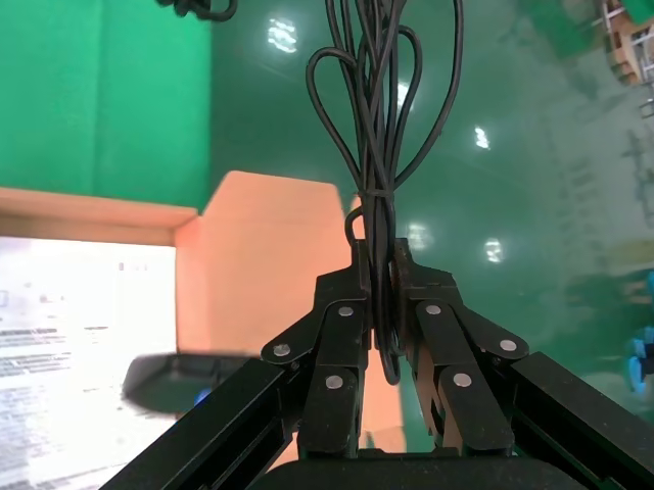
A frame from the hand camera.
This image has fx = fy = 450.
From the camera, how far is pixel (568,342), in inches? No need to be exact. 83 inches
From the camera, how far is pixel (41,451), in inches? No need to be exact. 13 inches
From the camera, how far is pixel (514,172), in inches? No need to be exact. 83 inches
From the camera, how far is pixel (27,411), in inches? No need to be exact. 13 inches
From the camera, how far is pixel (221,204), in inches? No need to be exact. 16 inches
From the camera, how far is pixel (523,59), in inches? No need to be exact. 97 inches
